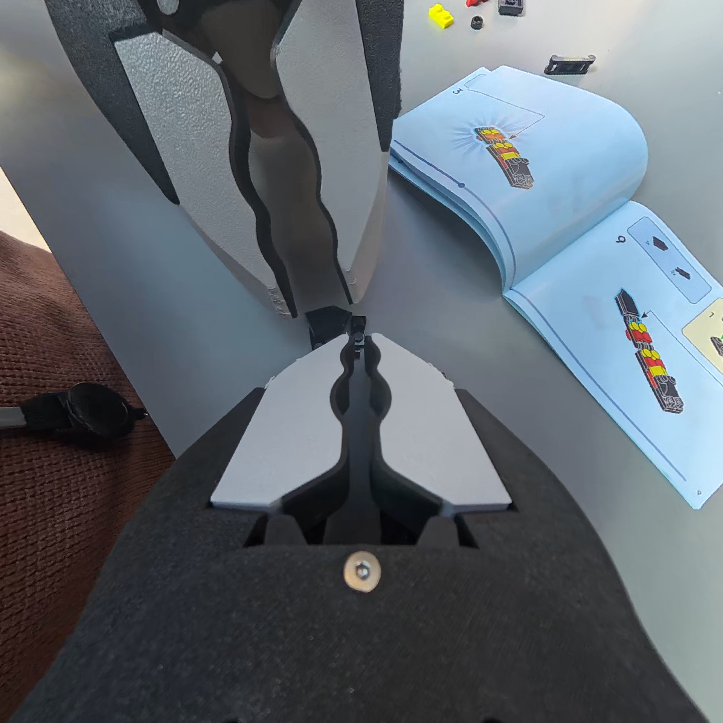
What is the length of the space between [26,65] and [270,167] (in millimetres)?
172

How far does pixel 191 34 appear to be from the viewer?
94 mm

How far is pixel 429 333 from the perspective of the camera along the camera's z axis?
160mm

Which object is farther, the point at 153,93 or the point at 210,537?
the point at 153,93

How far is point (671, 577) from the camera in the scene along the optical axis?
5.39 inches

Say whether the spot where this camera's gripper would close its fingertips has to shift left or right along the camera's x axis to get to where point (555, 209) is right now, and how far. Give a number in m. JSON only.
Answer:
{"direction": "right", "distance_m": 0.099}

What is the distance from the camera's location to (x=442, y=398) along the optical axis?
0.091m

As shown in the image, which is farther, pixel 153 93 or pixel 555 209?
pixel 555 209

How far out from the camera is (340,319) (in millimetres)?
159

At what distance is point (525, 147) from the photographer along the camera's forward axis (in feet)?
0.520

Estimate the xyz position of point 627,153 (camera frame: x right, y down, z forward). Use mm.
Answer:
(139, -109, 159)

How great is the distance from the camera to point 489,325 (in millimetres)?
162

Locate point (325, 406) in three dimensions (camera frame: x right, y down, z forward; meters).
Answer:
(-0.010, 0.013, 0.087)

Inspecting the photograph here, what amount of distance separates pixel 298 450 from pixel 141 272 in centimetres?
15.3

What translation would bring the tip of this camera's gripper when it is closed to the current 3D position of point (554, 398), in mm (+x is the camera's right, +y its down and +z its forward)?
(99, 29, 11)

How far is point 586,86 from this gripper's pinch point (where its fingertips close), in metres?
0.232

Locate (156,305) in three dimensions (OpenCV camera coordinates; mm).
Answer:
(-108, -29, 159)

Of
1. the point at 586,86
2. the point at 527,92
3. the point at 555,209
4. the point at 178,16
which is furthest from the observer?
the point at 586,86

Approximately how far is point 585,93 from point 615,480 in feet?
0.675

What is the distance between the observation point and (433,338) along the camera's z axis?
0.159 meters

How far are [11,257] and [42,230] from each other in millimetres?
21

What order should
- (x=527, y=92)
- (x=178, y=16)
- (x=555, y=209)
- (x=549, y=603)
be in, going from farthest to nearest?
1. (x=527, y=92)
2. (x=555, y=209)
3. (x=178, y=16)
4. (x=549, y=603)

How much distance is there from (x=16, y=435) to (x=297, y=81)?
16.1cm

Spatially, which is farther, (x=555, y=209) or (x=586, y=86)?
(x=586, y=86)

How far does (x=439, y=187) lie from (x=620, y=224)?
109mm

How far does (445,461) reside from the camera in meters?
0.072

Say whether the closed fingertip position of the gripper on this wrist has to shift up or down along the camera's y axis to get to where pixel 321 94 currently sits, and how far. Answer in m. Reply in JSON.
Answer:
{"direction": "up", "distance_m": 0.071}
